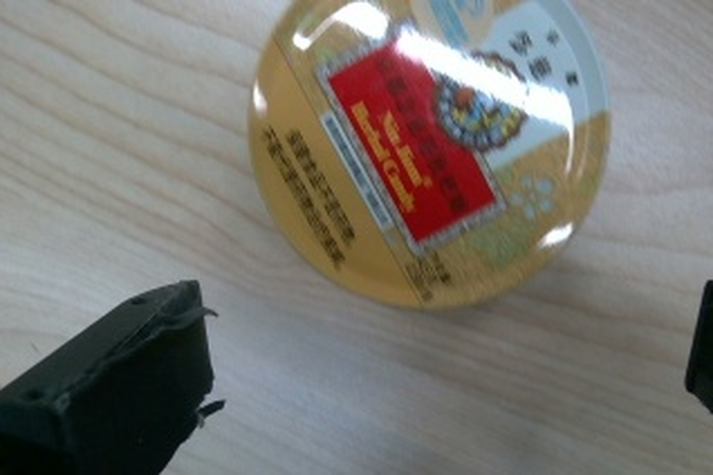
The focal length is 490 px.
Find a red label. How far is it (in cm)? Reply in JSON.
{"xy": [429, 171], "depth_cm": 9.4}
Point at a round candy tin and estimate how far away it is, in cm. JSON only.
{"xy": [429, 113], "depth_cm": 9.2}
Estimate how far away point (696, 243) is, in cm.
11.9
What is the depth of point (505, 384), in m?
0.127
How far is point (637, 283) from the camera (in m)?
0.121
